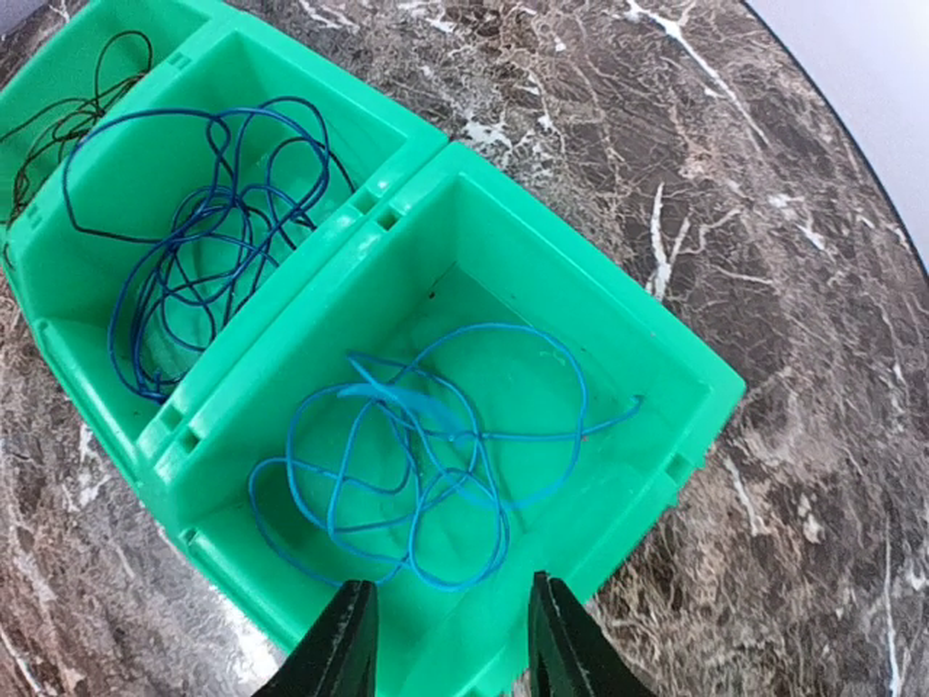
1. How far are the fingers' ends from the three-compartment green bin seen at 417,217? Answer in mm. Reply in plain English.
It's 105 mm.
